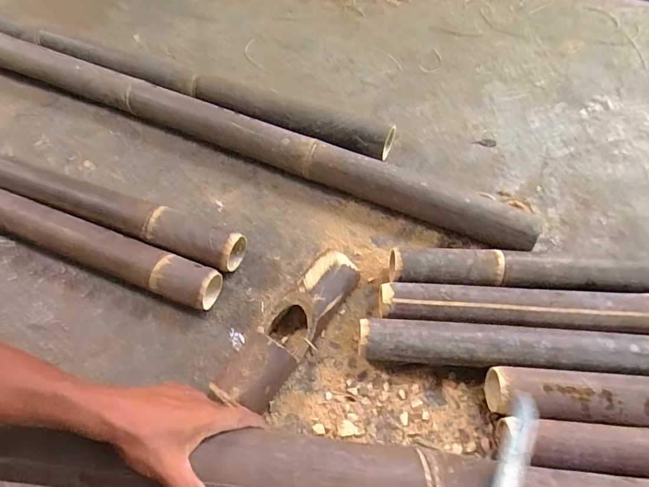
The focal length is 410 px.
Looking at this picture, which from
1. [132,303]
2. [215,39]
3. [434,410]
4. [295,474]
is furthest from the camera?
[215,39]

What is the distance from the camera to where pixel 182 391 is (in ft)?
1.370

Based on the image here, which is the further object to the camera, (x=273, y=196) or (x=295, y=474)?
(x=273, y=196)

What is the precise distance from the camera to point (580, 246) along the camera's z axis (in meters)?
0.745

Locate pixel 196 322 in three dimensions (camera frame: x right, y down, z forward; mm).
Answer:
(-205, 127, 652)

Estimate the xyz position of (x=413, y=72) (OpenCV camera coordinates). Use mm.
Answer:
(220, -425, 1036)

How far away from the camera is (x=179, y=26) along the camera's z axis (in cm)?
113.8

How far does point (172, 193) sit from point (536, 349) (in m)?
0.701

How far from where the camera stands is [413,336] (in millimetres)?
582

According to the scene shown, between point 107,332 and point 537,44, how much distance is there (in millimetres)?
1158

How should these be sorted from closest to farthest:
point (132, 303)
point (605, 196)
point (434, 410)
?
point (434, 410)
point (132, 303)
point (605, 196)

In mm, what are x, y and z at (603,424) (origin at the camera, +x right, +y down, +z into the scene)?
(352, 229, 536)

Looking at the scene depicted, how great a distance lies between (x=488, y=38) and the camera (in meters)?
1.072

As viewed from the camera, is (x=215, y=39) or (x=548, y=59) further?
(x=215, y=39)

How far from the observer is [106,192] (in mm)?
733

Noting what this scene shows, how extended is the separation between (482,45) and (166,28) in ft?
2.931

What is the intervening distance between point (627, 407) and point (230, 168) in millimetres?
757

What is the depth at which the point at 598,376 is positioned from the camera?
55.7 centimetres

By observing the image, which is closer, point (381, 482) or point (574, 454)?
point (381, 482)

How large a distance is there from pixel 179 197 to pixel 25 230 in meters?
0.269

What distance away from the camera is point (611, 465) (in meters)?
0.499

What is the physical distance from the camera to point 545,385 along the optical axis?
54.0 centimetres

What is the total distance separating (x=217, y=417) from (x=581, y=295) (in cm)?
53.8
